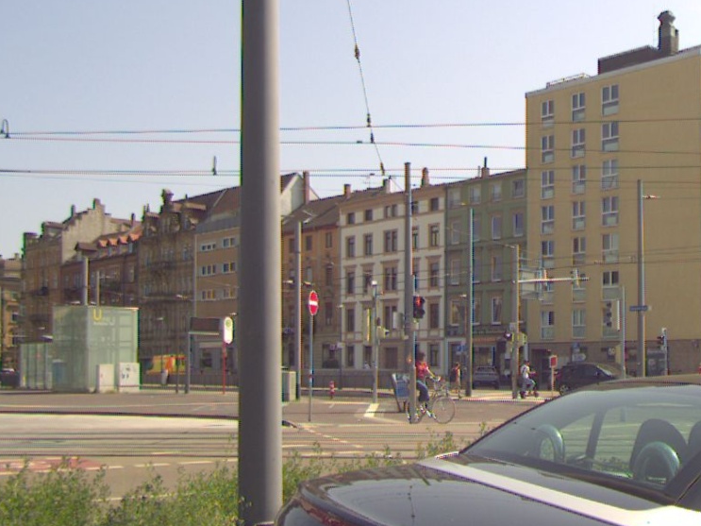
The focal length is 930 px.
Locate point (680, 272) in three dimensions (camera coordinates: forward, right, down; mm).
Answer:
(63821, 23375, 555)

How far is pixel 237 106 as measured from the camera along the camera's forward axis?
616 centimetres

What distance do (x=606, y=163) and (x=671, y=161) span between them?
5.68 meters

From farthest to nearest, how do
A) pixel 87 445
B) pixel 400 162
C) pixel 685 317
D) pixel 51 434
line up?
pixel 685 317
pixel 400 162
pixel 51 434
pixel 87 445

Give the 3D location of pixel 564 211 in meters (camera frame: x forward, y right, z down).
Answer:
(71.96, 16.81, -3.95)

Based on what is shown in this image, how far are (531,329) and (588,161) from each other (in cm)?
1342

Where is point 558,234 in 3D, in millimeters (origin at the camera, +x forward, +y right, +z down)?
(72187, 16363, -2195)

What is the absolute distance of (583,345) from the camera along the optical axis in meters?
69.6

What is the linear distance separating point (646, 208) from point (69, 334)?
40.5m

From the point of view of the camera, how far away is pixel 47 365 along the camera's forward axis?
4962 centimetres

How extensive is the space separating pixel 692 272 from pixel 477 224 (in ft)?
68.2

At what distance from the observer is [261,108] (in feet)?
20.4

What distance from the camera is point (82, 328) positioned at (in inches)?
1880

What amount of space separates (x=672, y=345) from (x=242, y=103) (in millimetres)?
62659

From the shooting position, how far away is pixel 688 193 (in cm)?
6380

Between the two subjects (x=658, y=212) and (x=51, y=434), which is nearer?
(x=51, y=434)

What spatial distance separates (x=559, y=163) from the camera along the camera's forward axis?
72.5 m

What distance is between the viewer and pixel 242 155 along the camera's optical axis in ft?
20.1

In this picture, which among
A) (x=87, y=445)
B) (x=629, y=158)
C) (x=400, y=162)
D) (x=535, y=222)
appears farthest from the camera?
(x=535, y=222)

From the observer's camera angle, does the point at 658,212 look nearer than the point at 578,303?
Yes

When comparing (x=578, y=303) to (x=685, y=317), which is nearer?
(x=685, y=317)

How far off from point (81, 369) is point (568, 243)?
39.4m

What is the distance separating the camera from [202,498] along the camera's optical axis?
7.45 metres
